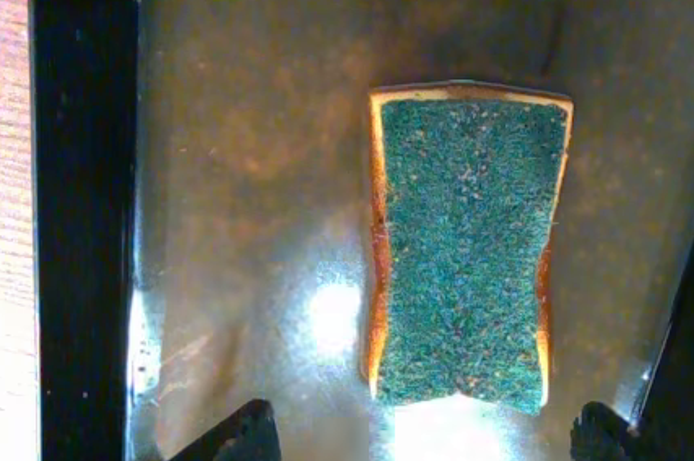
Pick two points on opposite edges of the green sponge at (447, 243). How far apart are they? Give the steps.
True size ~ 4.8 cm
Edge pixels: (374, 239), (548, 250)
Apparent size = sqrt((548 - 374)**2 + (250 - 239)**2) = 174 px
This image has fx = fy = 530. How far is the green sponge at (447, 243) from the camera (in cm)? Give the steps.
Depth = focal length * true size / apparent size = 530 * 4.8 / 174 = 14.6 cm
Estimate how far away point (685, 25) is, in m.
0.152
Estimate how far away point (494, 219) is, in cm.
14.3
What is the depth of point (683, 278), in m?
0.172
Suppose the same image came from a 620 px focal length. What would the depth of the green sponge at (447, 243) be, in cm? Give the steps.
Depth = focal length * true size / apparent size = 620 * 4.8 / 174 = 17.1 cm
